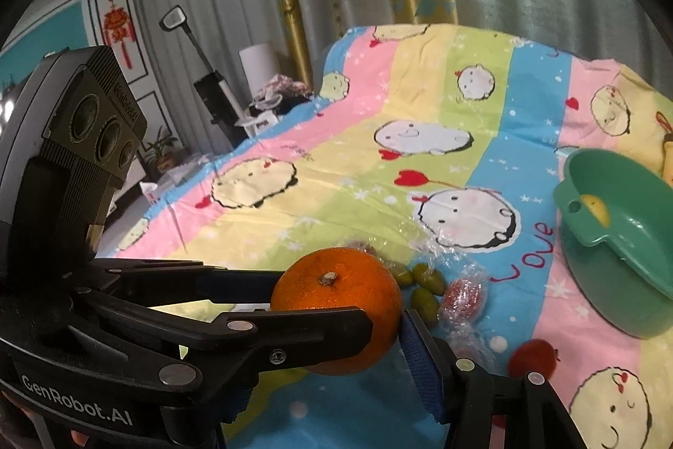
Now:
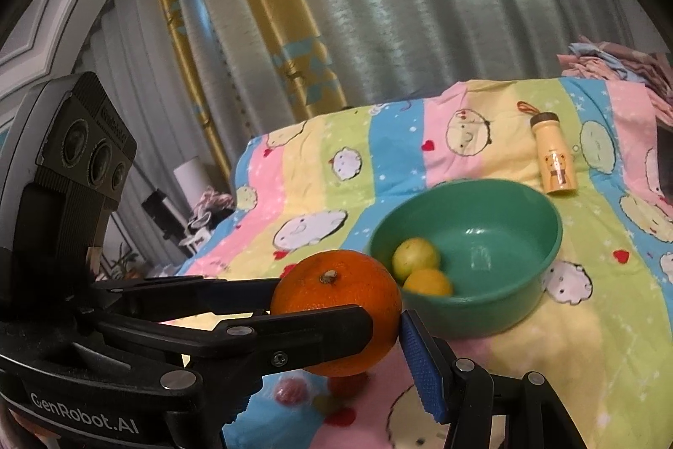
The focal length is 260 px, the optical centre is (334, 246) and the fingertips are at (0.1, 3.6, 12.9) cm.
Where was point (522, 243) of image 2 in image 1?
[660, 251]
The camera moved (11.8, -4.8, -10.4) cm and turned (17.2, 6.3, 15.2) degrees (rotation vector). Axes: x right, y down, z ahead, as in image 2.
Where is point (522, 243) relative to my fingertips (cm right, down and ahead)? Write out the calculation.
Match in image 1: (660, 251)
Lens distortion: too large to triangulate
Depth by eye: about 25.4 cm
Right of the camera: about 22.7 cm
Down from the camera: about -0.4 cm
Offset = (right, down, depth) - fingertips = (22.7, -0.4, 25.4) - (0.1, 3.6, 12.9) = (22.6, -4.0, 12.5) cm
Between the fingers? no
